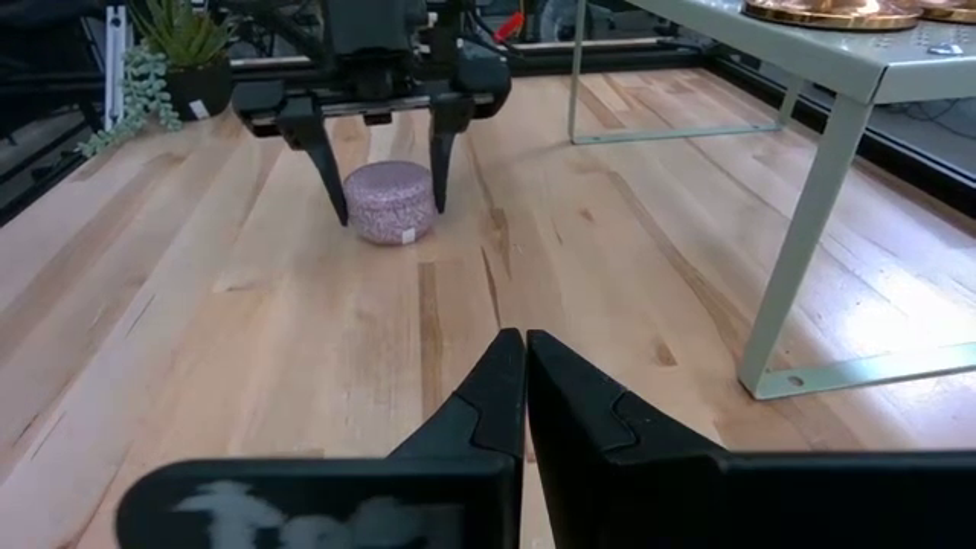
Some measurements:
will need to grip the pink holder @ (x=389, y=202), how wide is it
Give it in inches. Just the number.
2.3
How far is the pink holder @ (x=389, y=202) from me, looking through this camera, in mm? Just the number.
325
